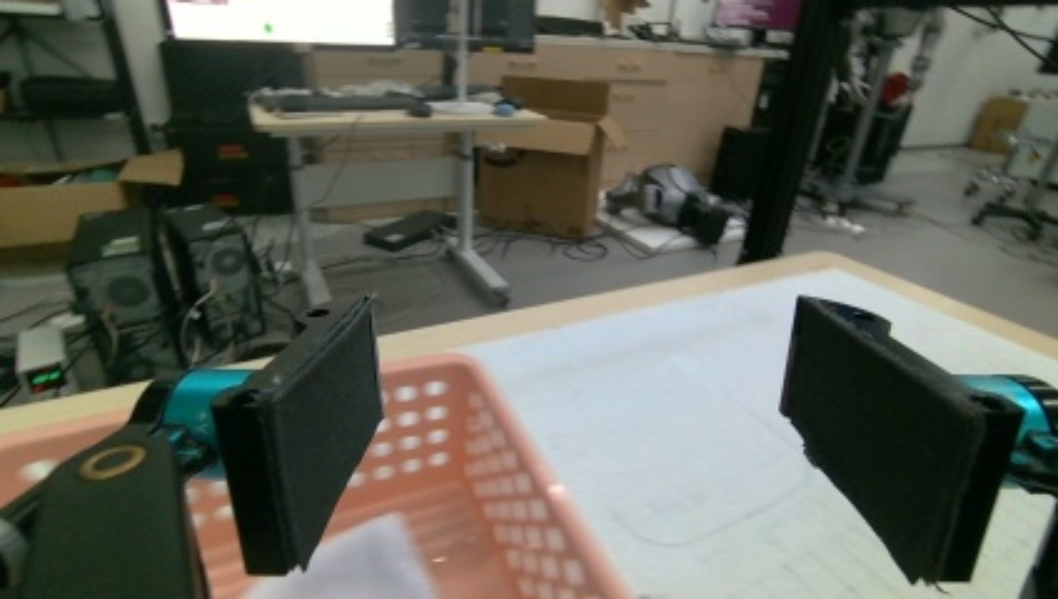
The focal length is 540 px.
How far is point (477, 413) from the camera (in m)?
0.276
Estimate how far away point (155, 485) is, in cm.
5.6
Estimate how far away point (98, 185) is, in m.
1.966
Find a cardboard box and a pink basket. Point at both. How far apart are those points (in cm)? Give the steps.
Cardboard box: at (537, 183), depth ≈ 240.0 cm
Pink basket: at (452, 472), depth ≈ 31.0 cm
Offset across the image ≈ 61.8 cm
Depth offset = 240.0 − 31.0 = 209.0 cm
Distance = √(offset across the image² + depth offset²) = √(61.8² + 209.0²) = 217.9 cm
